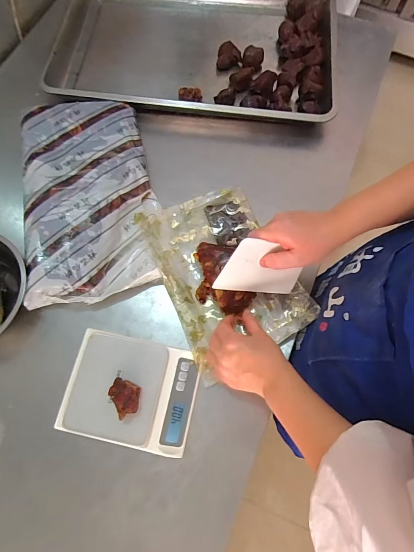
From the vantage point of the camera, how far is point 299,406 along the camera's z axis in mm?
367

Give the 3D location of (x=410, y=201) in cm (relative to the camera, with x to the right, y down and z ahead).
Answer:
(23.2, -8.5, 36.0)

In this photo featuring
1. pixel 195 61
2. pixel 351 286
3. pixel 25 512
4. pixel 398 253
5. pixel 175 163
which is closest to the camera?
pixel 398 253

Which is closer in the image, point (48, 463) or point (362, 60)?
point (48, 463)

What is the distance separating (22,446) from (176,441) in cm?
22.6

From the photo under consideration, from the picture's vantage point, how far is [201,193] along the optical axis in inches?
23.28

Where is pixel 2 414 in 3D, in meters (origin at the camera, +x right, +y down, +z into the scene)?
(-0.310, 0.210, 0.479)

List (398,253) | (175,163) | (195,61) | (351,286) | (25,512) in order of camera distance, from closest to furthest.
(398,253) → (351,286) → (25,512) → (175,163) → (195,61)

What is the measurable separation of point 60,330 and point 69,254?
0.422 ft

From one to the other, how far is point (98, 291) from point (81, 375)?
0.438 feet

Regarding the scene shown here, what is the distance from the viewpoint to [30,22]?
2.455 ft

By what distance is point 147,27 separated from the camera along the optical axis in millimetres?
737

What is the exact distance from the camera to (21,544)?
0.428 m

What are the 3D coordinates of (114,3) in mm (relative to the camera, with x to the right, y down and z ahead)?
(-222, -659, 762)

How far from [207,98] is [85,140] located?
0.285 meters

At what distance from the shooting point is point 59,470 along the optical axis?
0.454m

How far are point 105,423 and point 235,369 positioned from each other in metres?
0.197

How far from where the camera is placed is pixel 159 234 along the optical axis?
0.547 meters

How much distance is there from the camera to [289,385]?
1.277ft

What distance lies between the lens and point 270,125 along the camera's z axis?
0.647 metres

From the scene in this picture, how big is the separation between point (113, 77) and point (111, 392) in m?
0.660

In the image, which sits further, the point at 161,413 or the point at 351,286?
the point at 161,413

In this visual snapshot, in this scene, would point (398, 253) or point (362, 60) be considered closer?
point (398, 253)
